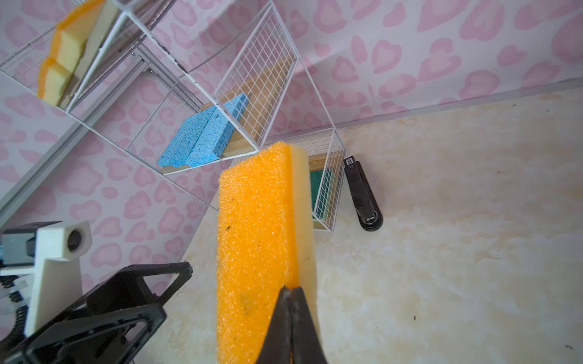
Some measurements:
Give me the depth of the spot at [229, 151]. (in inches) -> approx. 11.2 in
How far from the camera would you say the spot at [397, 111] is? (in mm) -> approx. 502 mm
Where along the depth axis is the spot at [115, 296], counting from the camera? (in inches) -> approx. 8.8 in
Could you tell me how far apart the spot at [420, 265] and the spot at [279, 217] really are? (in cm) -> approx. 30.8 cm
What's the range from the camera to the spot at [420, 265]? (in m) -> approx. 0.310 m
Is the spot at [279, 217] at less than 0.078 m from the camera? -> no
